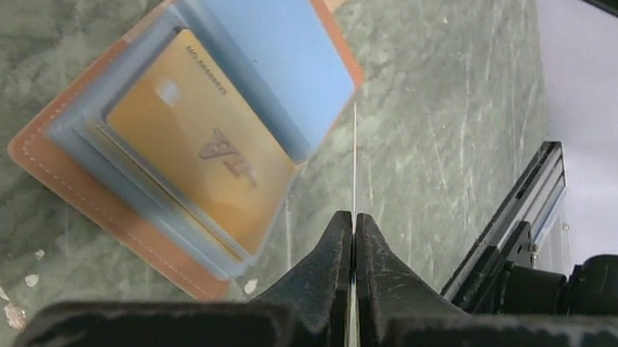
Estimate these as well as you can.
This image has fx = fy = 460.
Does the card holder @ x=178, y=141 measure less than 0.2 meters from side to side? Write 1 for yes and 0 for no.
1
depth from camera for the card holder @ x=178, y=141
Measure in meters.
0.172 meters
